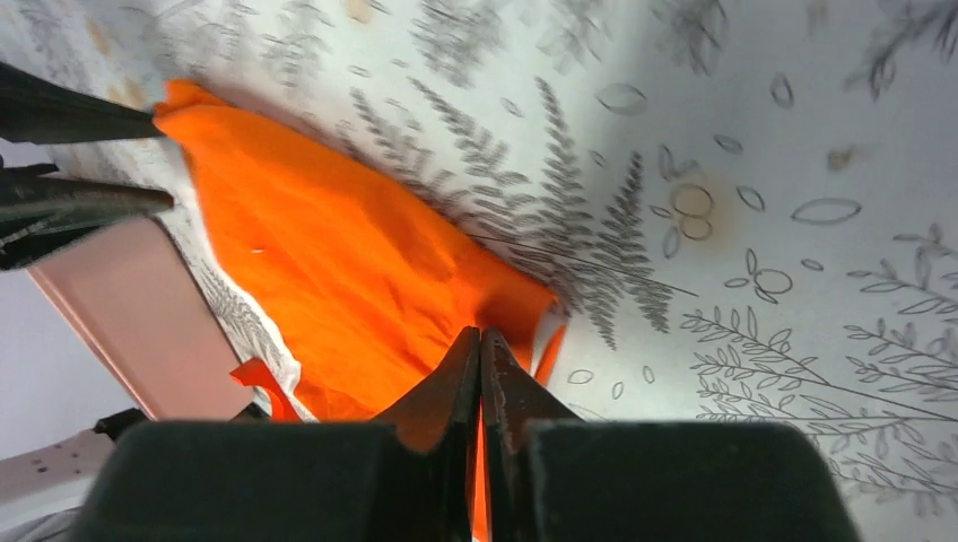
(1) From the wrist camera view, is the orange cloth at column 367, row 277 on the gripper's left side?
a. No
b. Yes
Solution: b. Yes
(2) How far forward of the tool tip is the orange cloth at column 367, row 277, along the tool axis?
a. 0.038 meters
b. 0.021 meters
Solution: a. 0.038 meters
